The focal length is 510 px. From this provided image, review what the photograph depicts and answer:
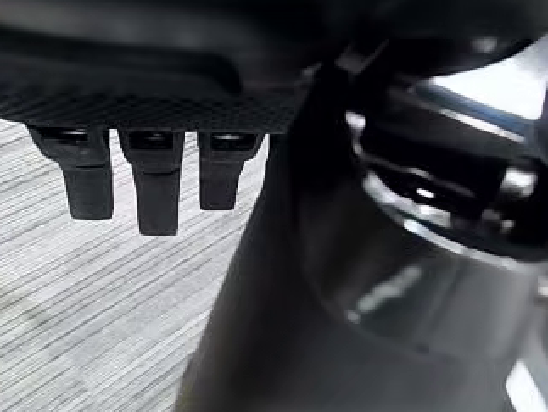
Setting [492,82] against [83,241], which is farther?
[83,241]

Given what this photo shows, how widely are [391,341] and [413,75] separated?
0.044 meters

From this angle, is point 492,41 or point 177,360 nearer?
point 492,41

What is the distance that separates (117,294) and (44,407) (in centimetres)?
14.2

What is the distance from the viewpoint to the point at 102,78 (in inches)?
2.83

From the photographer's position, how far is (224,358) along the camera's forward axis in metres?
0.105

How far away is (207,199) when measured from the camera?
15.6cm

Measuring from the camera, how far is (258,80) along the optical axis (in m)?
0.075

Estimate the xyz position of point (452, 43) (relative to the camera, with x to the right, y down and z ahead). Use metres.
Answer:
(0.026, -0.024, 0.077)

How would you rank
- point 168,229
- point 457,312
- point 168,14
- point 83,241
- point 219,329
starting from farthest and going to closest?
point 83,241, point 168,229, point 219,329, point 457,312, point 168,14

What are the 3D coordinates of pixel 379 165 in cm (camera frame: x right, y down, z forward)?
(1.8, -0.7, 8.9)

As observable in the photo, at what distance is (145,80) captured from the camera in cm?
7.3

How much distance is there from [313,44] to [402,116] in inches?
1.01

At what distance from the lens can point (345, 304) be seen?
89 mm

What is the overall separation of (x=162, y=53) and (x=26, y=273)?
0.564 meters

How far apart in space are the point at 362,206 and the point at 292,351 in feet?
0.102

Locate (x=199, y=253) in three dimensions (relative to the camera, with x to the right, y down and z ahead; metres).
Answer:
(-0.099, 0.062, 0.670)

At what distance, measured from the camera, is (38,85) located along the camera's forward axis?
2.94 inches

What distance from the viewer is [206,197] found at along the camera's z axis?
0.155 meters

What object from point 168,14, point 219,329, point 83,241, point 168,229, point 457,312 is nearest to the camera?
point 168,14

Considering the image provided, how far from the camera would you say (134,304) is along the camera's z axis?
0.614 metres

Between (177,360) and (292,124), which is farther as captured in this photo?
(177,360)
